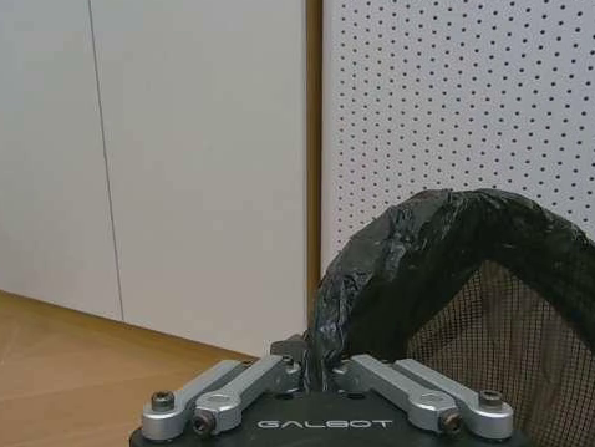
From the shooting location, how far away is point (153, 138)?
2.610 feet

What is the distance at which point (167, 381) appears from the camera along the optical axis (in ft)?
2.823

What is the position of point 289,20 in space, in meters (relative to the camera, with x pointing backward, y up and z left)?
(-0.659, 0.270, 0.012)

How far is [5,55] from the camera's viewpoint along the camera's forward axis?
2.937 feet

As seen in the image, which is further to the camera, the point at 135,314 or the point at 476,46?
the point at 135,314

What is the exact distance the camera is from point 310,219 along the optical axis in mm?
714

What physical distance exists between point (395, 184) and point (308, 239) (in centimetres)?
15.0

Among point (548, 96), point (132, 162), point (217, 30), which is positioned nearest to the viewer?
point (548, 96)

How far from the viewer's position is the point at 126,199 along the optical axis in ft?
2.784

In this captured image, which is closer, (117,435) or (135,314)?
(117,435)

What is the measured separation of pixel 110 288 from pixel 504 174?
2.309 ft

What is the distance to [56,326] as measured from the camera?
105.5 cm

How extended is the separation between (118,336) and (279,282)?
1.479 feet

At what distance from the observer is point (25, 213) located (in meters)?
0.969

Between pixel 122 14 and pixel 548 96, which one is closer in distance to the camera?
pixel 548 96

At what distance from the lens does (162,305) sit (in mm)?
867

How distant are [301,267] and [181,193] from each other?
23.5 cm

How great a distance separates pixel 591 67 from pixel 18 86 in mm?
915

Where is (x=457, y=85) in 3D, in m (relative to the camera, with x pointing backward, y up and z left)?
(-0.598, 0.166, -0.191)

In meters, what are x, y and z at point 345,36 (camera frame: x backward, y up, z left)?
(-0.645, 0.242, -0.061)

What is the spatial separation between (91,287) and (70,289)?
0.204 ft

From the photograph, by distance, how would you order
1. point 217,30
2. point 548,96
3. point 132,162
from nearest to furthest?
point 548,96, point 217,30, point 132,162

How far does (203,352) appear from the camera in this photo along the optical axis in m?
0.901
